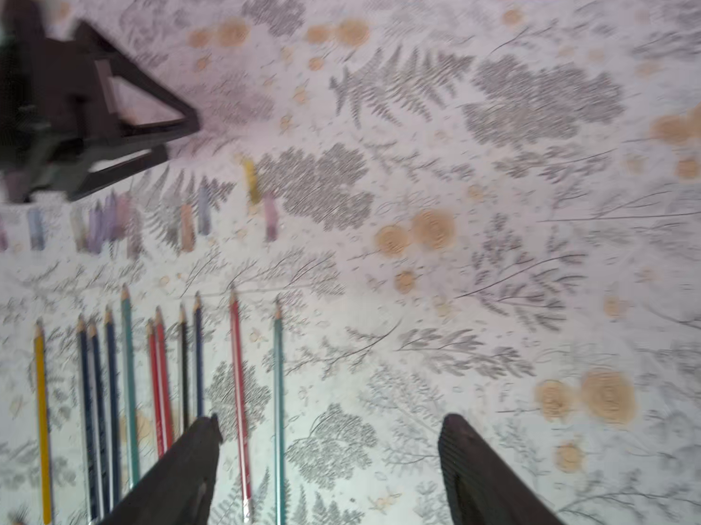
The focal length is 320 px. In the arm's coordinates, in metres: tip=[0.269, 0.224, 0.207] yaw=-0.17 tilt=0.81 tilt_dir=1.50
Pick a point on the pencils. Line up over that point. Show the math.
Pencils: at (156, 395)
Where the gripper would land: (350, 401)
Gap right in the image: about -0.173 m
Gap up in the image: about 0.003 m
Image right, in the arm's axes = (cos(yaw), sin(yaw)) = (cos(-0.17), sin(-0.17)) = (0.986, -0.169)
Image up, in the arm's axes = (-sin(yaw), cos(yaw)) = (0.169, 0.986)
Move = gap right * image right + gap up * image up = -0.173 * (0.986, -0.169) + 0.003 * (0.169, 0.986) = (-0.170, 0.032) m
Target = tip + move = (0.269, 0.224) + (-0.170, 0.032) = (0.099, 0.256) m
Distance to move = sqrt((-0.170)^2 + 0.032^2) = 0.173 m
Lined up to begin with (within 0.02 m)? 0.173 >= 0.02, so no
